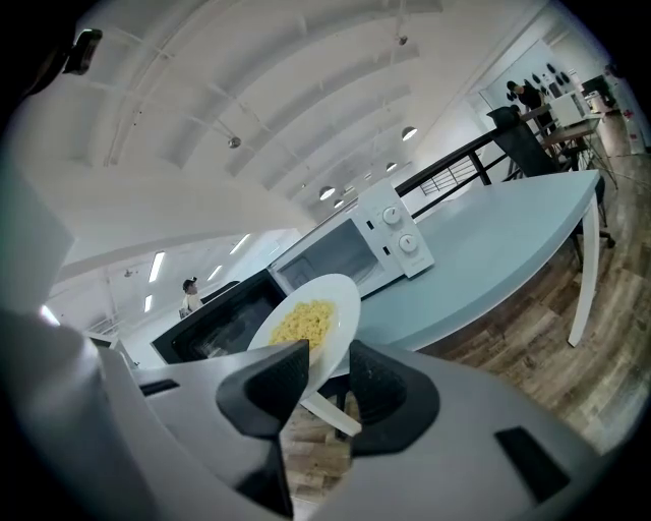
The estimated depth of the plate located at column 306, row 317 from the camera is 153 millimetres.
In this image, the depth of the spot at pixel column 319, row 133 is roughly 3260 millimetres.
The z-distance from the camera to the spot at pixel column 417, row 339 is 232 millimetres.
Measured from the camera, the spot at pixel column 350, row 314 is 125 millimetres away.
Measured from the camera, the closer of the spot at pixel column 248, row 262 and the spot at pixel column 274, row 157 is the spot at pixel column 274, row 157.
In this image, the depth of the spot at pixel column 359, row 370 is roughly 91 millimetres.
